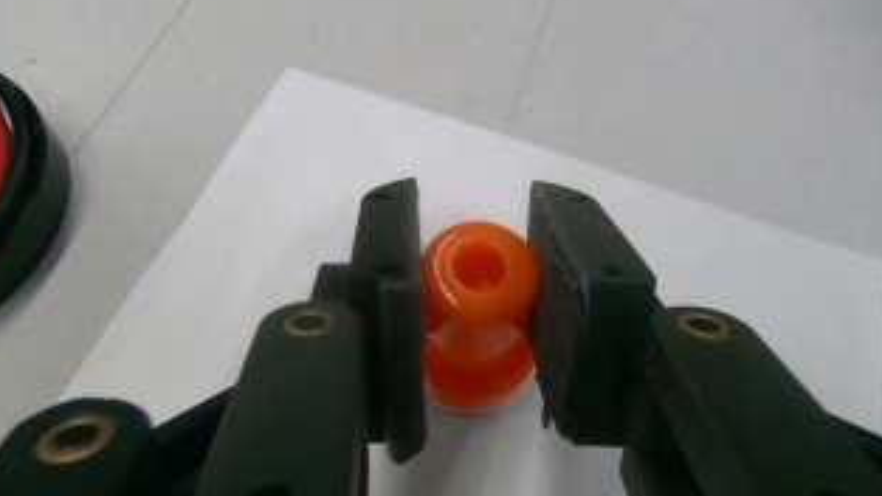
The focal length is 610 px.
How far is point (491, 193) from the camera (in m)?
0.137
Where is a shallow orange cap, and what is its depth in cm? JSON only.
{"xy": [477, 257], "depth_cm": 10.1}
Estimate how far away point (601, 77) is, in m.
0.155
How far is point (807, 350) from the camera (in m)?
0.124
